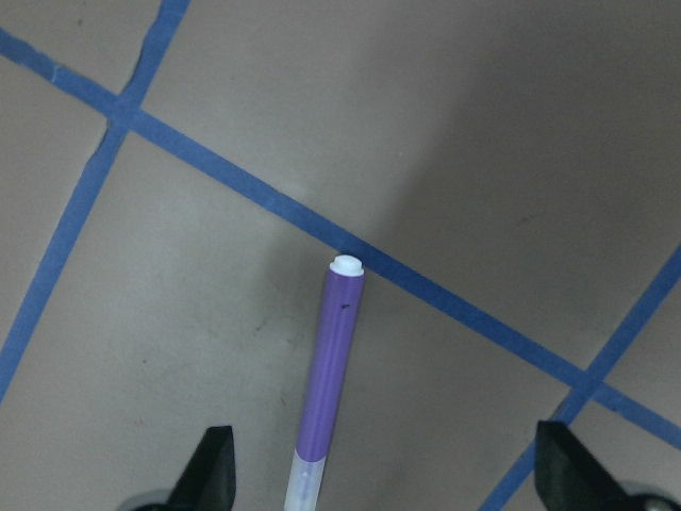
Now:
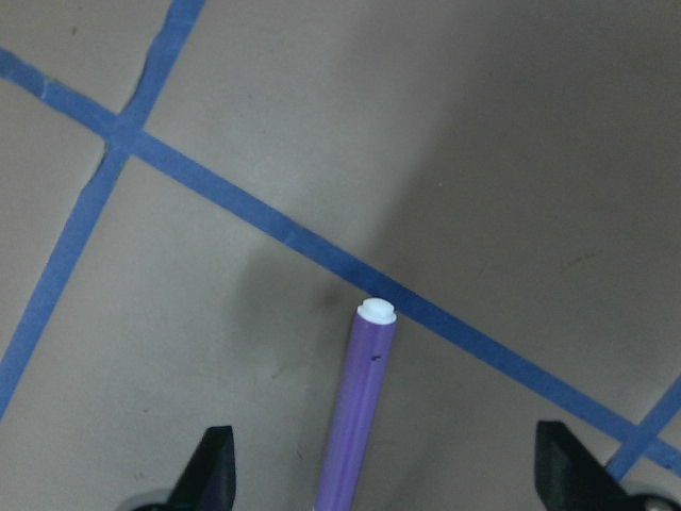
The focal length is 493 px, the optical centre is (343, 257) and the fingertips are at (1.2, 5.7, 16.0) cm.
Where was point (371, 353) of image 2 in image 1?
[341, 302]
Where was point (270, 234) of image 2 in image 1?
[252, 200]
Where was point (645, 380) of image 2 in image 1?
[590, 329]
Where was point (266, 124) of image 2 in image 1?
[248, 102]
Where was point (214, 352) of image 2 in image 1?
[205, 307]
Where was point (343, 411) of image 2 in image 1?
[319, 358]
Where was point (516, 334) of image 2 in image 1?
[472, 288]
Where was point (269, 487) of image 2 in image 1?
[256, 431]
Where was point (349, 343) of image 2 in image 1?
[323, 296]
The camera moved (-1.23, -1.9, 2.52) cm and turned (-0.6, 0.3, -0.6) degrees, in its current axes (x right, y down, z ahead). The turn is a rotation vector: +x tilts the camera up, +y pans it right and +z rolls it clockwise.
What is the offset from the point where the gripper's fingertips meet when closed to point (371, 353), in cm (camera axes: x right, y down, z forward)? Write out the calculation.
Match in image 1: (341, 302)
Lens distortion: small
With the camera's turn undone = (341, 302) rotated by (0.6, -0.3, 0.6) degrees = (338, 297)
Disparity in y = 297 - 353 = -56 px
Pixels from centre = 297 - 257 = 40 px
Depth = (focal length × move down - pixels from centre × move ahead) / disparity = (493 × (-1.9) - 40 × 2.52) / (-56) = (-936.7 - 100.8) / (-56) = -1037.5 / (-56) = 18.5 cm
Right of the camera = (x - centre x) × depth / focal length = (371 - 343) × 18.5 / 493 = 1.1 cm
Down from the camera = (y - centre y) × depth / focal length = (353 - 257) × 18.5 / 493 = 3.6 cm
Offset = (right, down, depth) - fingertips = (1.1, 3.6, 18.5) - (1.2, 5.7, 16.0) = (-0.1, -2.1, 2.5) cm
Between the fingers? no
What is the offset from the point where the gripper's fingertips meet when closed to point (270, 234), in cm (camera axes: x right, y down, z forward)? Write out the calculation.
Match in image 1: (252, 200)
Lens distortion: small
With the camera's turn undone = (252, 200) rotated by (0.6, -0.3, 0.6) degrees = (250, 194)
Disparity in y = 194 - 234 = -40 px
Pixels from centre = 194 - 257 = -63 px
Depth = (focal length × move down - pixels from centre × move ahead) / disparity = (493 × (-1.9) - (-63) × 2.52) / (-40) = (-936.7 - (-158.76)) / (-40) = -777.94 / (-40) = 19.4 cm
Right of the camera = (x - centre x) × depth / focal length = (270 - 343) × 19.4 / 493 = -2.9 cm
Down from the camera = (y - centre y) × depth / focal length = (234 - 257) × 19.4 / 493 = -0.9 cm
Offset = (right, down, depth) - fingertips = (-2.9, -0.9, 19.4) - (1.2, 5.7, 16.0) = (-4.1, -6.6, 3.4) cm
Between the fingers? no
